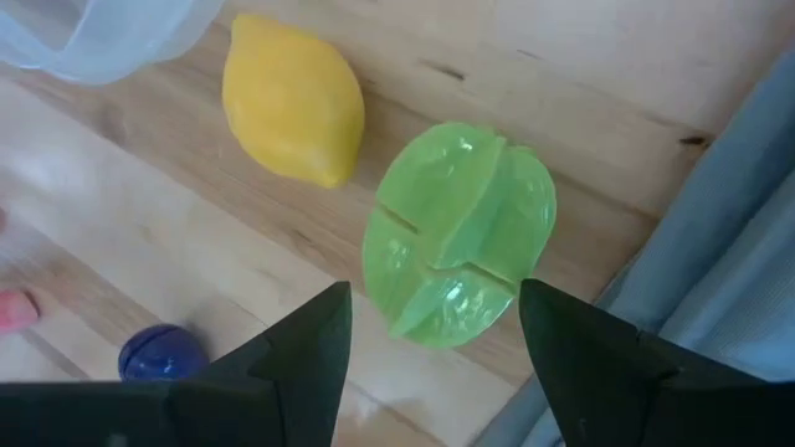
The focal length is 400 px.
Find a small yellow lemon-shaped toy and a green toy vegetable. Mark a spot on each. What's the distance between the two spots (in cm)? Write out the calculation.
Small yellow lemon-shaped toy: at (293, 104), depth ≈ 11.8 cm
Green toy vegetable: at (462, 217), depth ≈ 10.1 cm
Gap across the image ≈ 5.8 cm
Depth gap = 11.8 - 10.1 = 1.7 cm
Total distance = √(gap across the image² + depth gap²) = √(5.8² + 1.7²) = 6.0 cm
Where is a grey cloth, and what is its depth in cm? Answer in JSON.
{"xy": [702, 291], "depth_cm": 10.8}
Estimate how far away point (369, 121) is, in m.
0.148
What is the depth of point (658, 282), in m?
0.117
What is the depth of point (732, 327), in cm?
10.3
